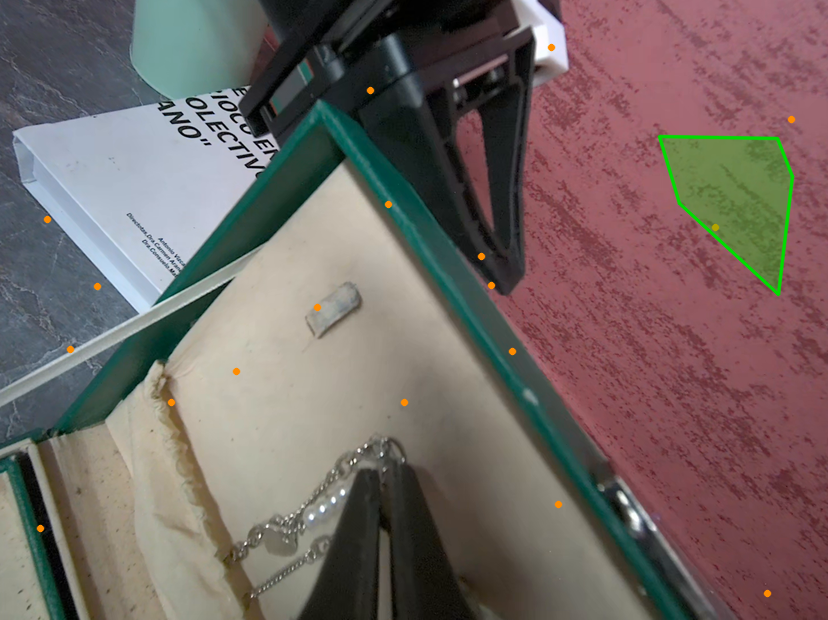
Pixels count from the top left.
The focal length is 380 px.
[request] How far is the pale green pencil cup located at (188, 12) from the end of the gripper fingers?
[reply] ~34.8 centimetres
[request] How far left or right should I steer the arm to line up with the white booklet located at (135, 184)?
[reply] 15.5 centimetres to the left
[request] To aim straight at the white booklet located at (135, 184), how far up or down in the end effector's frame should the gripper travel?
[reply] 2.5 centimetres up
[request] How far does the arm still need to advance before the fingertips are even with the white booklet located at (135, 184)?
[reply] ~17.5 centimetres
